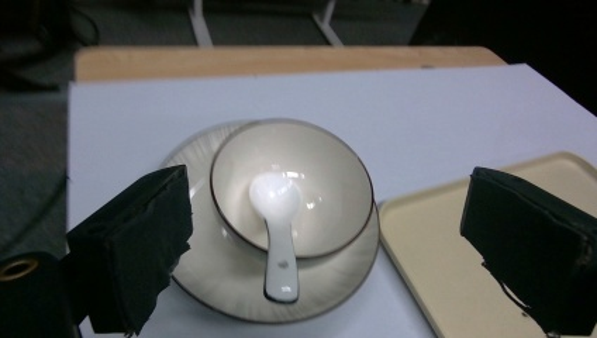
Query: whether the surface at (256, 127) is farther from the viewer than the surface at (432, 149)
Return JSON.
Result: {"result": false}
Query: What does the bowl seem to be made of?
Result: Glazed ceramic, it seems
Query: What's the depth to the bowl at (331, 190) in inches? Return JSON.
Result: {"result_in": 9.7}
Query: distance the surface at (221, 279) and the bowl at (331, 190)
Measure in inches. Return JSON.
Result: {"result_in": 4.2}
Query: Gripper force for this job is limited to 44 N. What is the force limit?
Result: 44 N
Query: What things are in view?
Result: A bowl, a plate, a white spoon, a beige tray, a white-topped table and two black gripper fingers are in view.
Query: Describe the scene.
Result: A pale bowl with a dark rim sits on a matching plate on a white-topped table, with a white spoon resting inside it. A beige tray lies to the right, partly out of view. Two black gripper fingers reach in from the sides, and the background is dark.
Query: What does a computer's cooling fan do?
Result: Moves heat away from parts
